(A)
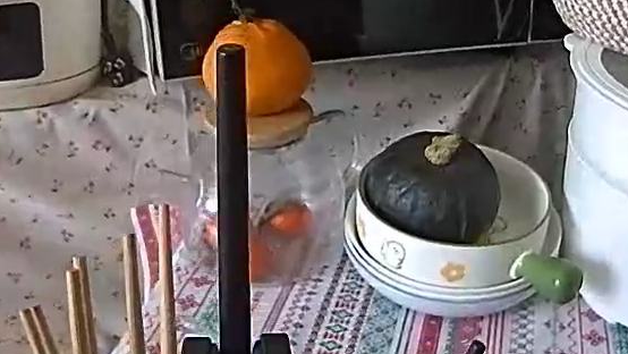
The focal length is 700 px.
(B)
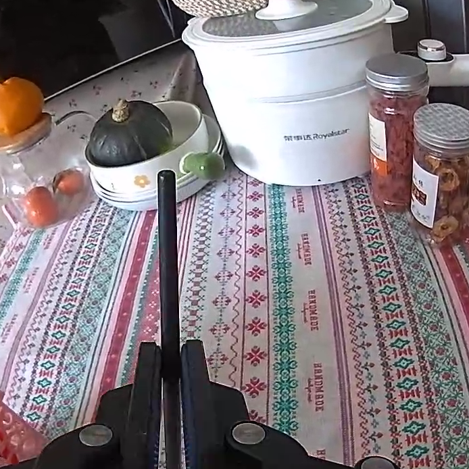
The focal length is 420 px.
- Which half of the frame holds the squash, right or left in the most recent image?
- Left.
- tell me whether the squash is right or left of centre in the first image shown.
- Right.
